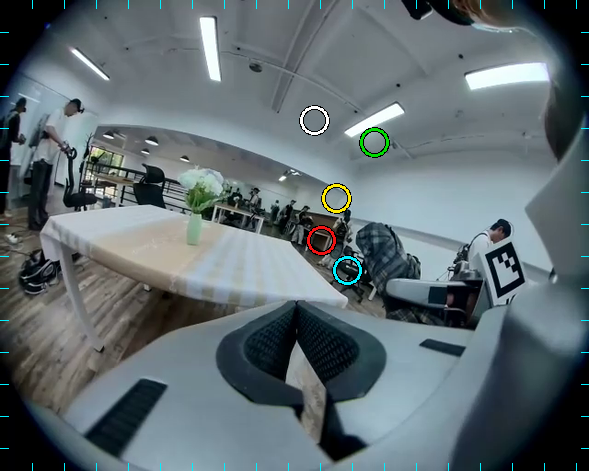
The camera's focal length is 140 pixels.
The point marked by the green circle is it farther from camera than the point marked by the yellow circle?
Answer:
No
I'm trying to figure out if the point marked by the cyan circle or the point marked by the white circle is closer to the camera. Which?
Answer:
The point marked by the cyan circle
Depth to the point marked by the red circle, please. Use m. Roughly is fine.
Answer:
7.1 metres
